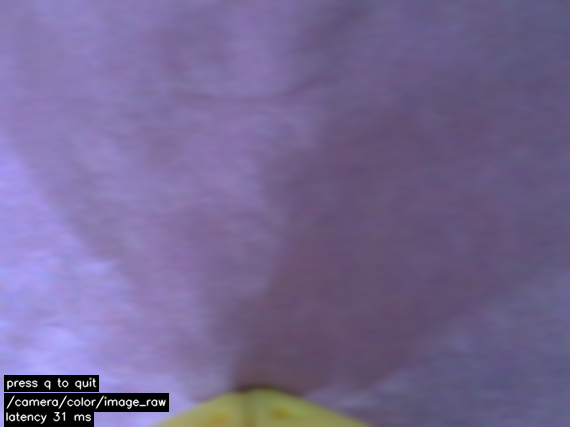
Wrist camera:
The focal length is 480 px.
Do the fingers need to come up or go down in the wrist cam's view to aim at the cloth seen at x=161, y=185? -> up
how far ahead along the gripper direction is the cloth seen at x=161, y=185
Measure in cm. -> 0.8
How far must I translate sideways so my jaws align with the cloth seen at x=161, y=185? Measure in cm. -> 1.6 left
